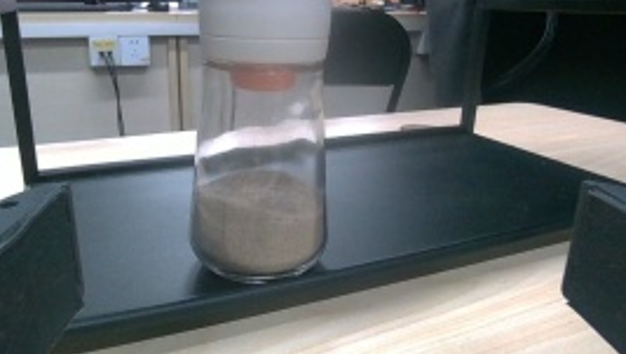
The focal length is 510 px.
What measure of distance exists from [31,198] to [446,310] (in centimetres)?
21.6

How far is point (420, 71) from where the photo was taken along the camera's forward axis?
194.1 centimetres

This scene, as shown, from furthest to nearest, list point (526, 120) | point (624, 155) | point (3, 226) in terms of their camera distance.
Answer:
point (526, 120)
point (624, 155)
point (3, 226)

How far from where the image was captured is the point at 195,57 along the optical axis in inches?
64.58

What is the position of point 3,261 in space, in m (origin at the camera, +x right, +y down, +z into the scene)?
(-0.042, 0.011, 0.065)

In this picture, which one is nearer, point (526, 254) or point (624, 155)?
point (526, 254)

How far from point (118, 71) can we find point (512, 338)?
1523 millimetres

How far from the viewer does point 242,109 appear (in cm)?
21.8

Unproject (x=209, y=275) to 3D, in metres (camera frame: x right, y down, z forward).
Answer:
(-0.051, 0.049, 0.250)

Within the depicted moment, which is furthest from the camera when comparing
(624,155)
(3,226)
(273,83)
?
(624,155)

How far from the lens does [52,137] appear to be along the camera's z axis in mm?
1484

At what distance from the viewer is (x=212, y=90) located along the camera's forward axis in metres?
0.221

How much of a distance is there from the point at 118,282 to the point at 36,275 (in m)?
0.177

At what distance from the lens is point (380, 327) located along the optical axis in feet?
0.779

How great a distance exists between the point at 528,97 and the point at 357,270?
5.456 feet

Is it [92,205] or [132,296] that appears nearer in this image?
[132,296]

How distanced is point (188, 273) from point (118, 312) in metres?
0.048

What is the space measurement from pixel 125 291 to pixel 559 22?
1.706m

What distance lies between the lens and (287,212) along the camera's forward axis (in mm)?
233

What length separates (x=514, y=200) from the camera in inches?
14.51

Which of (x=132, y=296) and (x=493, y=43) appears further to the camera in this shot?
(x=493, y=43)

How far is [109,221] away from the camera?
12.07 inches

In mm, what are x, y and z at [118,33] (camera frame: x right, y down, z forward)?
(-592, -435, 1492)
